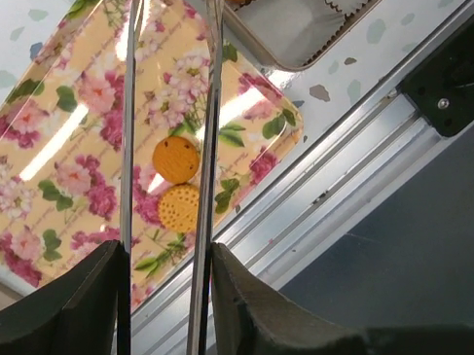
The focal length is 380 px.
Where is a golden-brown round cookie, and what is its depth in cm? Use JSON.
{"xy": [175, 155], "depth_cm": 33.9}
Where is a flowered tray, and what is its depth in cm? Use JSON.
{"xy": [30, 196], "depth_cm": 36.0}
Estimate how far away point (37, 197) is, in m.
0.361
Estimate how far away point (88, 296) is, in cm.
9.1
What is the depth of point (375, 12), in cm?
31.3
